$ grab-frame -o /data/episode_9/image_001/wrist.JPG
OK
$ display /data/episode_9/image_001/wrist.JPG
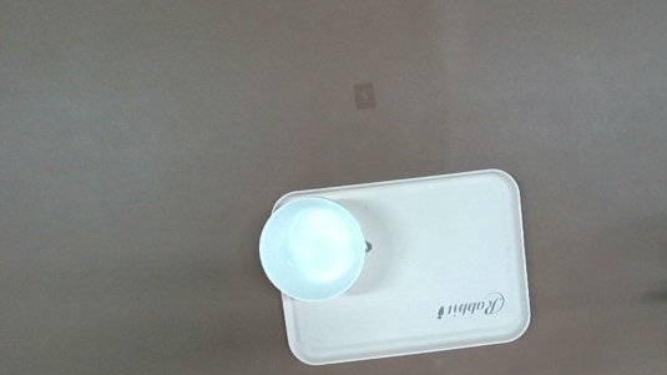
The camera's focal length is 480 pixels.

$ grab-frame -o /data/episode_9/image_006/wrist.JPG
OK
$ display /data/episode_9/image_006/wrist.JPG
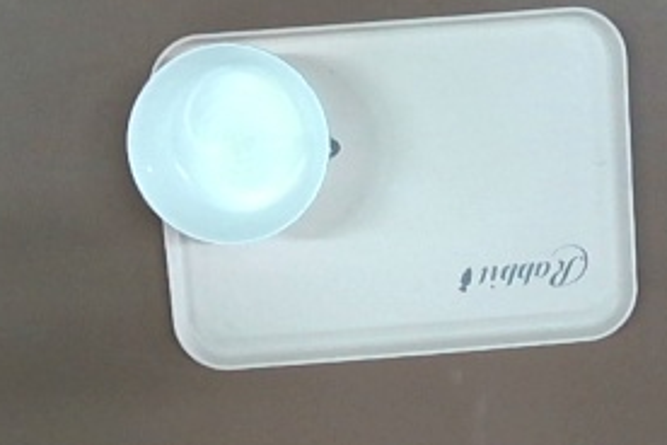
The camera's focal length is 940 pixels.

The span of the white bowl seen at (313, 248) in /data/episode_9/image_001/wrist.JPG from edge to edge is 5 in.
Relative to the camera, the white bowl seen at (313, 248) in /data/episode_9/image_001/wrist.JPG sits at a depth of 23 in.
